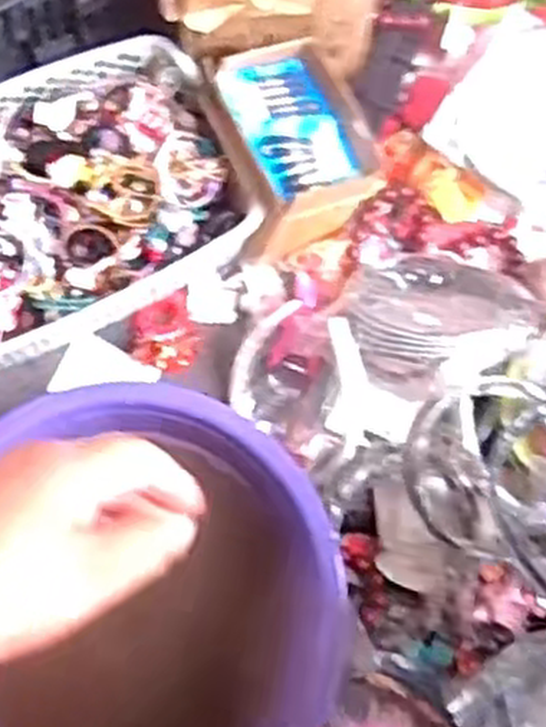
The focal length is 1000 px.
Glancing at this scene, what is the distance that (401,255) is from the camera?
81.9cm

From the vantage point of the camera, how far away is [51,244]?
730mm

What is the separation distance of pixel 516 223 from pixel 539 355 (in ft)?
0.57

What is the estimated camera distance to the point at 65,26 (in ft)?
2.61

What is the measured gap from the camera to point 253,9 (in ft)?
2.31

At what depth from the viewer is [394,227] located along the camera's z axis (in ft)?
2.74

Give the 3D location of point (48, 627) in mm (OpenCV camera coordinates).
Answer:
(-73, 85, 330)

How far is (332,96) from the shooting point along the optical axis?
30.74 inches

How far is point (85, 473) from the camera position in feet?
1.16

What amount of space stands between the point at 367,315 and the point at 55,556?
0.45 metres

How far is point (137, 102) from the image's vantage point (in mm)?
783

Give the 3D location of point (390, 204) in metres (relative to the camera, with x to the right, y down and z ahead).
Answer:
(0.097, -0.134, 0.830)

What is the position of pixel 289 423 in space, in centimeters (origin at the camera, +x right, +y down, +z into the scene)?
(1.3, 4.6, 81.1)

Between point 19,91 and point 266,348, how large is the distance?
0.942ft

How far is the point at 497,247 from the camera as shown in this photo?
86.5 cm

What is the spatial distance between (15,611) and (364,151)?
0.53 metres
